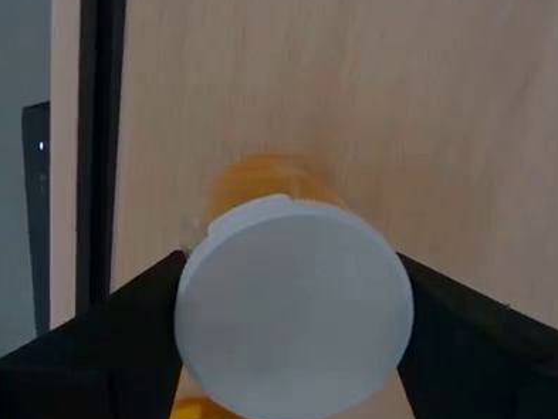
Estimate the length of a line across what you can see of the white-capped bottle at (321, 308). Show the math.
Physical size ≈ 4.2 cm
Edge pixels: (189, 258), (408, 341)
Size in pixels = √((408 - 189)² + (341 - 258)²) = 234 px
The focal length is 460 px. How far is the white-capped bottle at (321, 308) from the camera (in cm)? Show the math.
Depth = focal length × physical size / size in pixels = 460 × 4.2 / 234 = 8.3 cm
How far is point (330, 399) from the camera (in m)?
0.086
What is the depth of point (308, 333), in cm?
8.3
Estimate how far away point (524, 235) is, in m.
0.140
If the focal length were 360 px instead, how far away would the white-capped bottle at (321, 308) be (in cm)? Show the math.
Depth = focal length × physical size / size in pixels = 360 × 4.2 / 234 = 6.5 cm
